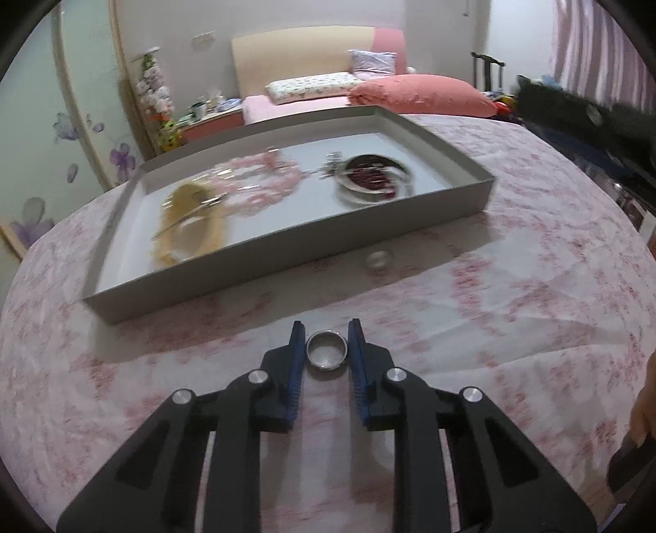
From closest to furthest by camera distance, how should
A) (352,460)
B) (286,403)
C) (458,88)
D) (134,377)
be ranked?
(286,403)
(352,460)
(134,377)
(458,88)

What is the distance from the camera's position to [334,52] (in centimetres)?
147.9

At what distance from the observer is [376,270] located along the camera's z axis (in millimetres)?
153

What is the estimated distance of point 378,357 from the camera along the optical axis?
0.287 ft

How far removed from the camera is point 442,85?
0.912 meters

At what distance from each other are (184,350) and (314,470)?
3.79 inches

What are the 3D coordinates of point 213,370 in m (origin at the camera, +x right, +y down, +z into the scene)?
(-0.061, 0.055, 0.117)

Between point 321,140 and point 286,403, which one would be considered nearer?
point 286,403

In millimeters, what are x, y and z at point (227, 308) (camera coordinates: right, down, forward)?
(-60, 25, 141)

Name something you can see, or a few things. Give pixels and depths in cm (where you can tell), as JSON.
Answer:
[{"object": "silver bangle", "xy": [373, 176]}, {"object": "silver ring", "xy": [327, 349]}, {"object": "yellow bangle", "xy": [189, 230]}, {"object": "smaller pale ring", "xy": [379, 259]}, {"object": "grey tray", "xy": [287, 246], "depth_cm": 13.8}]

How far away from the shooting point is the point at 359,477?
8.1cm

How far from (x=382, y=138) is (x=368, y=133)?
0.88 inches

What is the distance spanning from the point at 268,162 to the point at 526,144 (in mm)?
449

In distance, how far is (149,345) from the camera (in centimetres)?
12.5

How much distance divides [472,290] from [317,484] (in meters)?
0.138

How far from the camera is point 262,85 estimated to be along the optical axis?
5.078ft

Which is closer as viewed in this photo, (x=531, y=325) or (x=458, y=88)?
(x=531, y=325)

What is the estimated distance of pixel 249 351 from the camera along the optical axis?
124 mm
